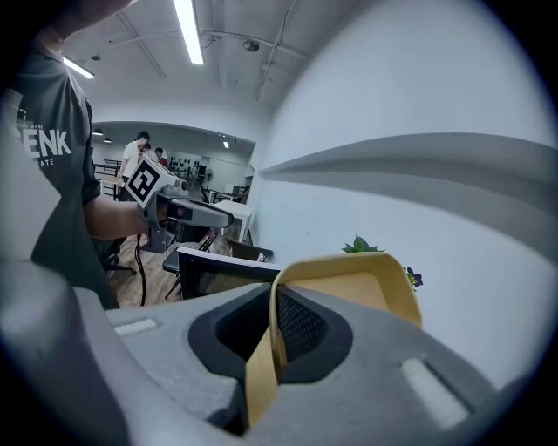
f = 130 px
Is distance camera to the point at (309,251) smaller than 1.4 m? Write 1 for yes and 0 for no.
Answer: 1
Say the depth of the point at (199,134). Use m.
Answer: The point at (199,134) has a depth from the camera of 3.614 m.
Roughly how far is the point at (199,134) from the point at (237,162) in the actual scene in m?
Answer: The distance separating the point at (199,134) and the point at (237,162) is roughly 1.692 m.
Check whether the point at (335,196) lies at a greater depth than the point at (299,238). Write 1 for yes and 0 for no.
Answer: 0
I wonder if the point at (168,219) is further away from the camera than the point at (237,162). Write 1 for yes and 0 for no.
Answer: 0
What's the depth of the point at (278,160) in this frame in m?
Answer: The point at (278,160) sits 1.355 m from the camera.
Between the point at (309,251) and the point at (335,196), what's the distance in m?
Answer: The vector from the point at (309,251) to the point at (335,196) has a length of 0.388 m.
